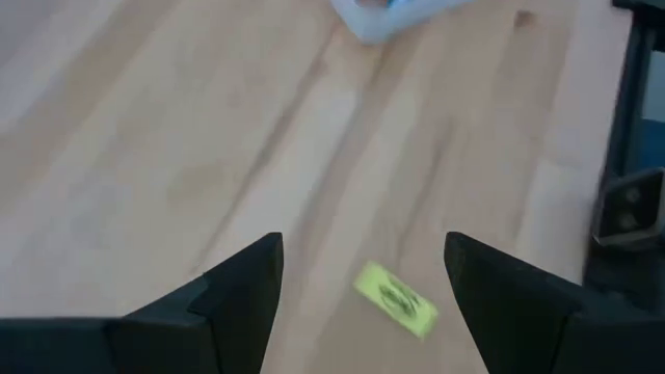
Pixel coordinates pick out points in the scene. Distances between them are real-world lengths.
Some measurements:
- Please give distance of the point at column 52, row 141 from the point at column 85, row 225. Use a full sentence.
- The point at column 52, row 141 and the point at column 85, row 225 sit about 7.6 centimeters from each other.
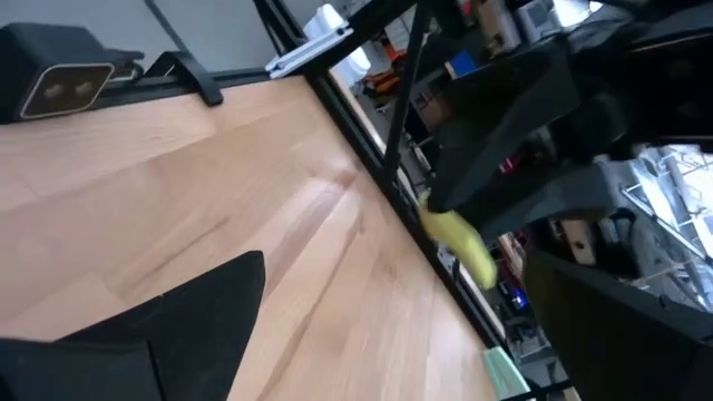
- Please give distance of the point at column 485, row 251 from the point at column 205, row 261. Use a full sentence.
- The point at column 485, row 251 and the point at column 205, row 261 sit about 20.3 centimeters from each other.
